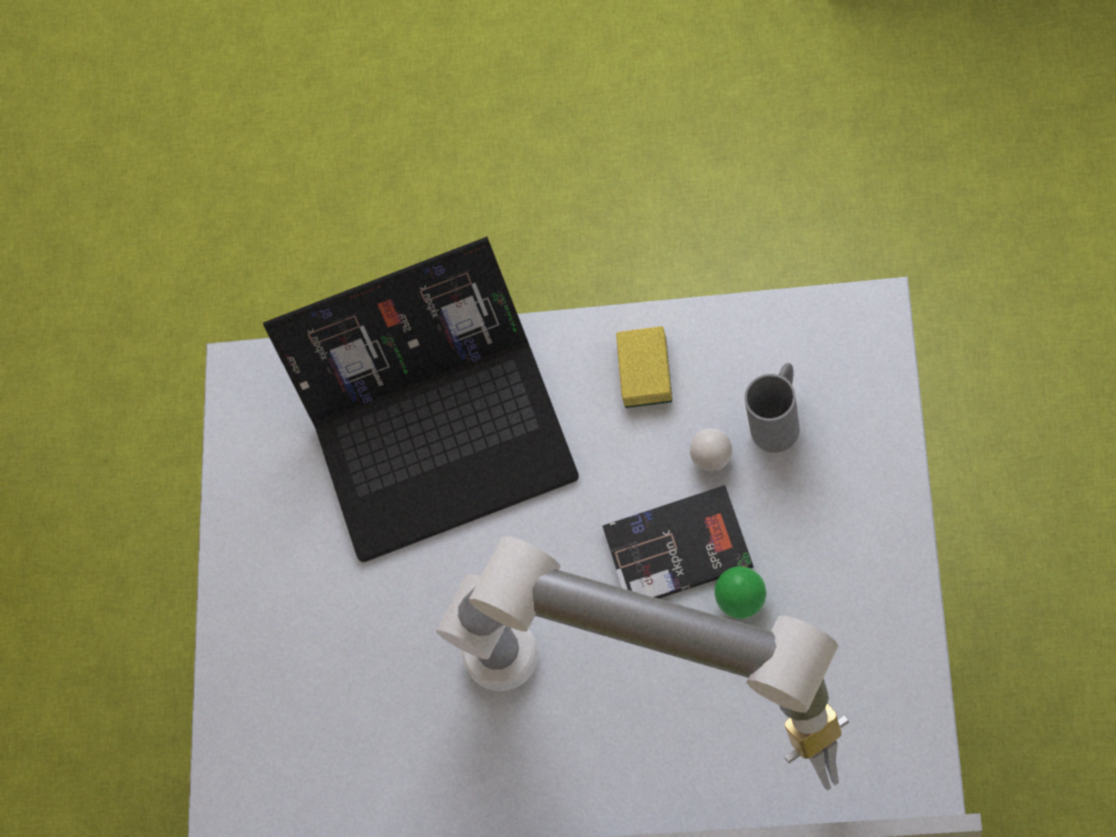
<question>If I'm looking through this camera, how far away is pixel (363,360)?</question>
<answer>2.84 metres.</answer>
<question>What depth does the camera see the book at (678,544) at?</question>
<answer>2.75 metres.</answer>
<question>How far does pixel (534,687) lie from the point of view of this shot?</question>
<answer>2.72 metres.</answer>
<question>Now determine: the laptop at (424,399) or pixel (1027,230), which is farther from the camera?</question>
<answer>Pixel (1027,230).</answer>
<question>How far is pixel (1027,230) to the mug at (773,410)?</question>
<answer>0.99 metres.</answer>
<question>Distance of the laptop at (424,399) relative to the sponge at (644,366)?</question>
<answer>0.31 metres.</answer>
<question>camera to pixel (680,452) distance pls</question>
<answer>2.81 metres.</answer>
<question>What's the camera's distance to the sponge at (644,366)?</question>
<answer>2.84 metres.</answer>
